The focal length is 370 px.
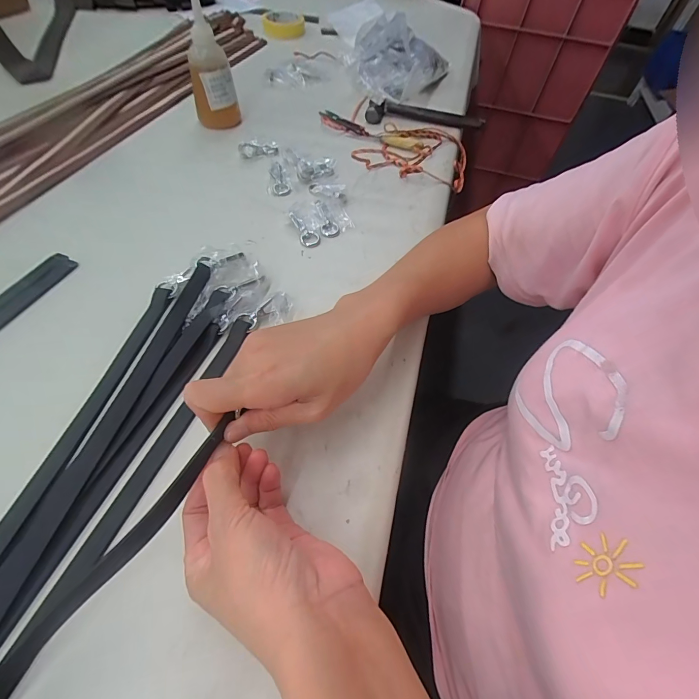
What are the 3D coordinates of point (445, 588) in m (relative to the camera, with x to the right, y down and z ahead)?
(0.082, 0.204, 0.317)

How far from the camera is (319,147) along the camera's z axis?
0.573 metres

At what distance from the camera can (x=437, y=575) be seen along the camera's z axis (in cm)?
32.8

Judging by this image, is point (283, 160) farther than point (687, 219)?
Yes

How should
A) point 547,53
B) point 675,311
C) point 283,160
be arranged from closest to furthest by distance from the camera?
point 675,311 < point 283,160 < point 547,53

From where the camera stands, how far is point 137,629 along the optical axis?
22.3 centimetres

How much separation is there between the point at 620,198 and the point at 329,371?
22.2 centimetres

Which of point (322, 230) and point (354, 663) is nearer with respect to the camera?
point (354, 663)

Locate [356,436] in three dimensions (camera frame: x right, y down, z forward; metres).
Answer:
(0.006, 0.070, 0.301)

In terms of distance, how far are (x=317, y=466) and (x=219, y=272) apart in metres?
0.222

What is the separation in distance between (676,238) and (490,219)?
0.169 metres

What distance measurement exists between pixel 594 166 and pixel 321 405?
277 millimetres

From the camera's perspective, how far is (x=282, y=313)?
36.5cm

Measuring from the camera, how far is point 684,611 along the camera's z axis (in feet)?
0.479

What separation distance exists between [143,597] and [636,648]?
0.260 m

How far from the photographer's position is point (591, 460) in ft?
0.687

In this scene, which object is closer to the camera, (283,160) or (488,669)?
(488,669)

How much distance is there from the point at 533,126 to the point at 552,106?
78 millimetres

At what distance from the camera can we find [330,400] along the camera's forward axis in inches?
9.67

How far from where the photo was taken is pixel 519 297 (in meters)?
0.368

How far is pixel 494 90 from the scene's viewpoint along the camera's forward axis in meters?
1.254

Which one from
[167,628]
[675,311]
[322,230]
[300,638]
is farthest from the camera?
[322,230]

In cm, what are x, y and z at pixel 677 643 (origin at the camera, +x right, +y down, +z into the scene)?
(12.5, 11.3, 14.2)
